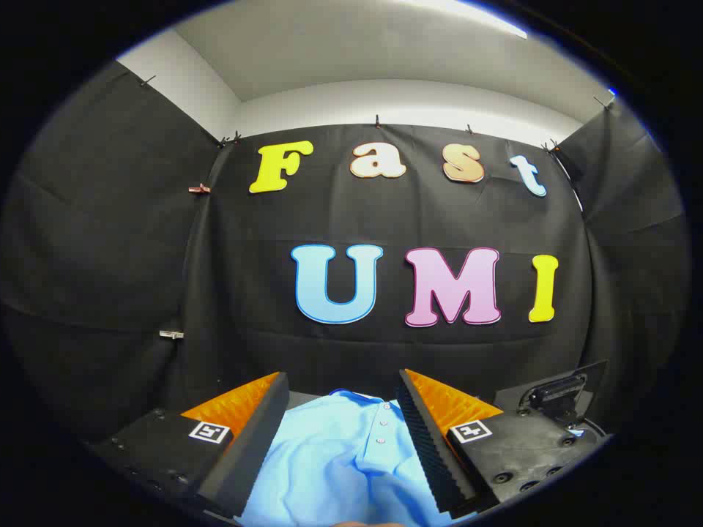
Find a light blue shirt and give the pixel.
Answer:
(340,462)

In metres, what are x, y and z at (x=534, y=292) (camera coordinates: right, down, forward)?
(0.746, 0.130, 0.737)

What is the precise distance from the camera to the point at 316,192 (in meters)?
0.916

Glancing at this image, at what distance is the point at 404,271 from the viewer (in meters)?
0.823

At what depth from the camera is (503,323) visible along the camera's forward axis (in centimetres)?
73.1

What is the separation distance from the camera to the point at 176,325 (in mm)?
698

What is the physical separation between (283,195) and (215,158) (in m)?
0.567

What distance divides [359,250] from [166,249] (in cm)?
75.9

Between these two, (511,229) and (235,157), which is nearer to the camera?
(511,229)

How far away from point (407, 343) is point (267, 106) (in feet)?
5.610

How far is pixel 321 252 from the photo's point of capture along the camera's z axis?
859mm

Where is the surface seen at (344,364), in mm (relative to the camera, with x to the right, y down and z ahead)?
(-23, 408, 765)

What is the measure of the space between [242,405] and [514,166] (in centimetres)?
132.6

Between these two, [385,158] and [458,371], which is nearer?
[458,371]

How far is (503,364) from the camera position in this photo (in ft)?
2.266

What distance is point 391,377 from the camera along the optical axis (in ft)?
2.422

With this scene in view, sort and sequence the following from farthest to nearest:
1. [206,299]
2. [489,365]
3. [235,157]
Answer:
[235,157] > [206,299] > [489,365]

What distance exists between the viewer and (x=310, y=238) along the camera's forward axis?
2.868 ft
